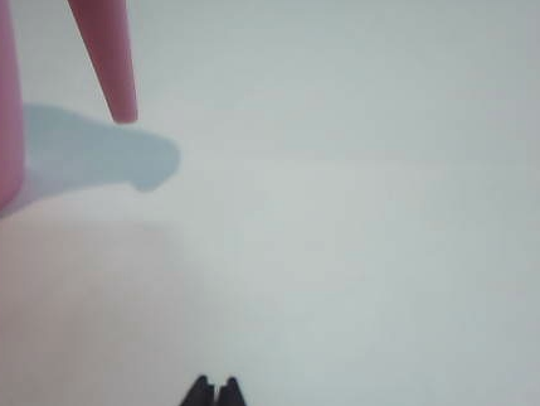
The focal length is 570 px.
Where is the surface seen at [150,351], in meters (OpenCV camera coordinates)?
(-0.051, 0.063, 0.247)

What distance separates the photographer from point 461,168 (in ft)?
1.065

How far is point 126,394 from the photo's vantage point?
0.762 ft

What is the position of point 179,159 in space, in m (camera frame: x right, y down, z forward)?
(-0.056, -0.027, 0.352)

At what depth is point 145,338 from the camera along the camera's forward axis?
0.252m

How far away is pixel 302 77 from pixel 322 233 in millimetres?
168

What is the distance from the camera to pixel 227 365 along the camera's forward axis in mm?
239

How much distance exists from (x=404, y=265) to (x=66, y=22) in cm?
41.4

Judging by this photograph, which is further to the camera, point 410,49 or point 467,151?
point 410,49

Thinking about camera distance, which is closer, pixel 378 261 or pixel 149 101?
pixel 378 261

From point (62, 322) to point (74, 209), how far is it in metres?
0.080

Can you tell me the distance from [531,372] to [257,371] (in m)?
0.107

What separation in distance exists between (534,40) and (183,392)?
0.371 meters

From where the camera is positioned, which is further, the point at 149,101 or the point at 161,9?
the point at 161,9

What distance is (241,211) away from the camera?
1.019 feet

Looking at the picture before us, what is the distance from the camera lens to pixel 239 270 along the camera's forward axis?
0.911 ft

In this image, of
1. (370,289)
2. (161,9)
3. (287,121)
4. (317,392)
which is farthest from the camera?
(161,9)

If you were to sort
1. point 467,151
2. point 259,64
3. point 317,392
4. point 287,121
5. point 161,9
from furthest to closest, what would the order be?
point 161,9
point 259,64
point 287,121
point 467,151
point 317,392

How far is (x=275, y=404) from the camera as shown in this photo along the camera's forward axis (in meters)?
0.224

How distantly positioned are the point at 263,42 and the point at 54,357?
1.020 feet

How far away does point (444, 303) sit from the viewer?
0.834ft

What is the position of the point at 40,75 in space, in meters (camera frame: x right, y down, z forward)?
(-0.182, -0.101, 0.452)

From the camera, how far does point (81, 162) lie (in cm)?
35.8
